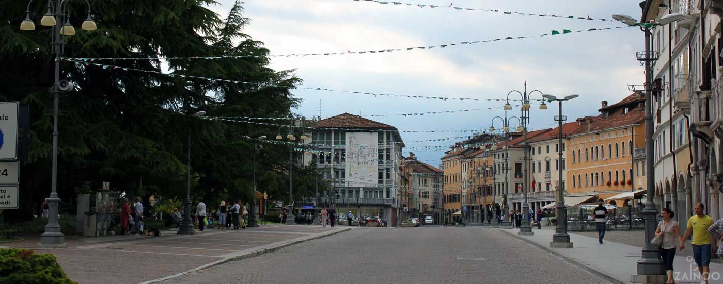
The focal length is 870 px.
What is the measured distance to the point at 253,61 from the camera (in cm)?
3819

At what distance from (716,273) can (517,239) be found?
22087mm

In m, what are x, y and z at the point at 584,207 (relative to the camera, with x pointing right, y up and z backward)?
(15.36, -4.55, -59.84)

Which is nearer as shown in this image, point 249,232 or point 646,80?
point 646,80

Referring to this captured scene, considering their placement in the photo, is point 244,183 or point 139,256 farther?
point 244,183

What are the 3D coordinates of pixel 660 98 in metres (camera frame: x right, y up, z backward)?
(17.58, 2.58, -51.09)

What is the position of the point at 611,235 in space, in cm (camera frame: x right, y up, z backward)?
(1323, -498, -4609)

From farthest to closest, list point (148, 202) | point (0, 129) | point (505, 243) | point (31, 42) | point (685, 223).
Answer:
point (148, 202)
point (685, 223)
point (505, 243)
point (31, 42)
point (0, 129)

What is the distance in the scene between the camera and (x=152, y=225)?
39.2m

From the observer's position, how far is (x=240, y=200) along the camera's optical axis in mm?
54750

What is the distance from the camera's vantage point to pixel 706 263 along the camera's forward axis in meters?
16.2

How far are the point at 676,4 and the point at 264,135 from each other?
3763 cm

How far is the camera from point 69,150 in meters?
29.4

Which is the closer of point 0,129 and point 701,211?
point 0,129

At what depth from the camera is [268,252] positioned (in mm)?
27703

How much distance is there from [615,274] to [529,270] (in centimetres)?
220

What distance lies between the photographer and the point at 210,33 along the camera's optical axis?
116 ft

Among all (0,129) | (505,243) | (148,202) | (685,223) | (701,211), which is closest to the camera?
(0,129)

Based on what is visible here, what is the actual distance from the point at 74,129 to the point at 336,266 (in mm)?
13838

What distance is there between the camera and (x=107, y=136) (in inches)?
1244

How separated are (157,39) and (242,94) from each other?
993 cm

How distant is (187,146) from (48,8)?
51.4 feet

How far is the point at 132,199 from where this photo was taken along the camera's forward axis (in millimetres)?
40844
